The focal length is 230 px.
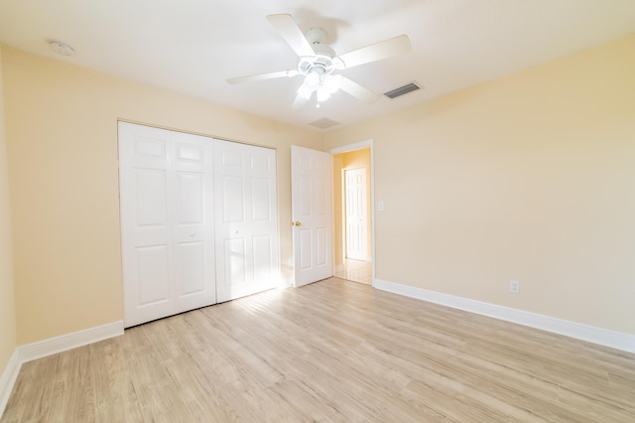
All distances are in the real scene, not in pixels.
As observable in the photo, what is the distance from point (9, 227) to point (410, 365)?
3244 mm

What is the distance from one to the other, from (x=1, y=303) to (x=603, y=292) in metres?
4.59

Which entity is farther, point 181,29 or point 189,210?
point 189,210

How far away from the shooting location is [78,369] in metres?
1.78

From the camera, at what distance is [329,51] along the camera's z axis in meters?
1.62

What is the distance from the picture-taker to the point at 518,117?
7.66ft

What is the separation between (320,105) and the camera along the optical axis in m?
3.03

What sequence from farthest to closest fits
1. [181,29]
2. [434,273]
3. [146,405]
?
[434,273], [181,29], [146,405]

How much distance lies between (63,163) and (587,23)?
14.1 ft

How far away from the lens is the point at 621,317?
1910 millimetres

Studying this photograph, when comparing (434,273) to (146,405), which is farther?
(434,273)

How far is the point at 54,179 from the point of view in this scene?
2010 mm

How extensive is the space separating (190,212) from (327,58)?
7.22 ft

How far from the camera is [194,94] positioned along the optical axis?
2.69 m

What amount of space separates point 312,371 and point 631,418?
182 centimetres

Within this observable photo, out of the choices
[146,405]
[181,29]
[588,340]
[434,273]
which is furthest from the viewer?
[434,273]

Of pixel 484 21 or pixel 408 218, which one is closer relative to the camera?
pixel 484 21

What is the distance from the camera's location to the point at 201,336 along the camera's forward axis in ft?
7.26

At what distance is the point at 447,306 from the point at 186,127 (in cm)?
373

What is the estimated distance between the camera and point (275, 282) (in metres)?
3.51

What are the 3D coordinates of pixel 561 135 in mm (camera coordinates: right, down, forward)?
(2223, -693, 2139)

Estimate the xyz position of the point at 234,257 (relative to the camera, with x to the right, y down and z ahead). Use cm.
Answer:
(-110, 61, 310)

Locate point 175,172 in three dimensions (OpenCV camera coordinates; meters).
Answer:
(-1.60, -0.44, 2.64)
